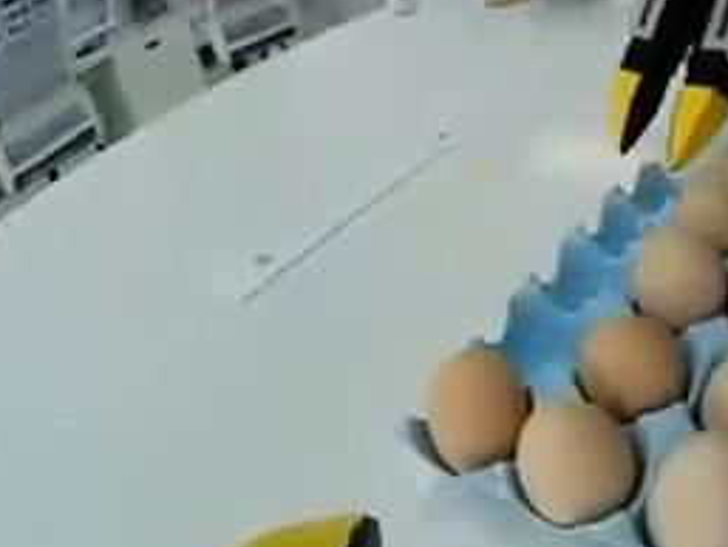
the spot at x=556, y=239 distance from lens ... 33.0 cm
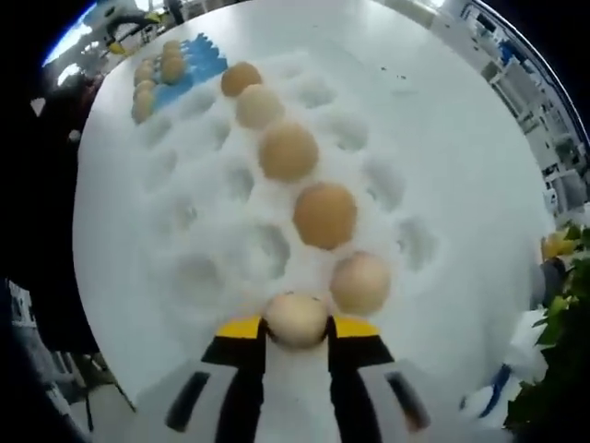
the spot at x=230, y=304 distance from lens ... 12.1 cm
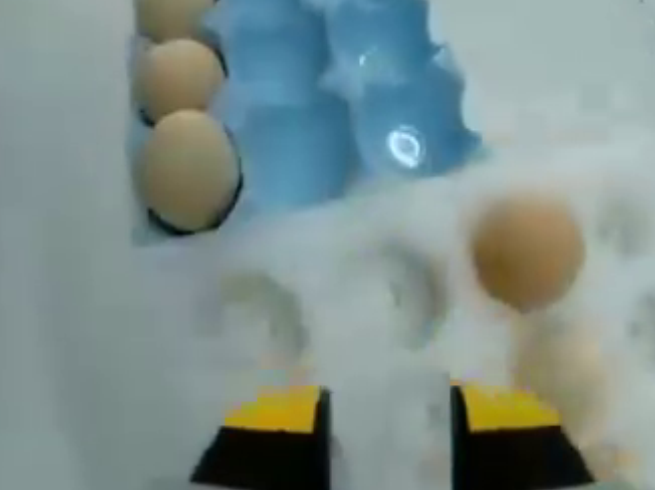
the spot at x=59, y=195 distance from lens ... 18.9 cm
